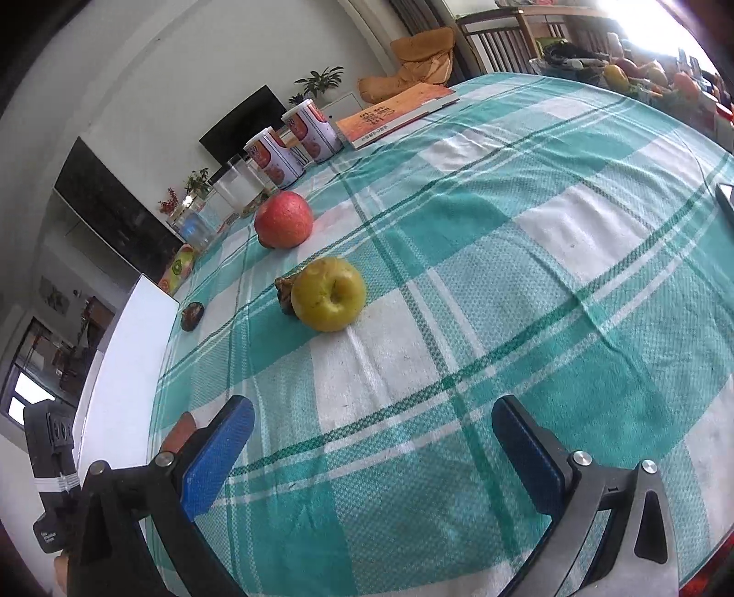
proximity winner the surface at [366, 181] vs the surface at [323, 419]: surface at [323, 419]
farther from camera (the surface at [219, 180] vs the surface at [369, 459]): surface at [219, 180]
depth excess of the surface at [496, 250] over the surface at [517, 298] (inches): 1.0
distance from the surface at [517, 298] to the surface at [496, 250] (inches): 1.6
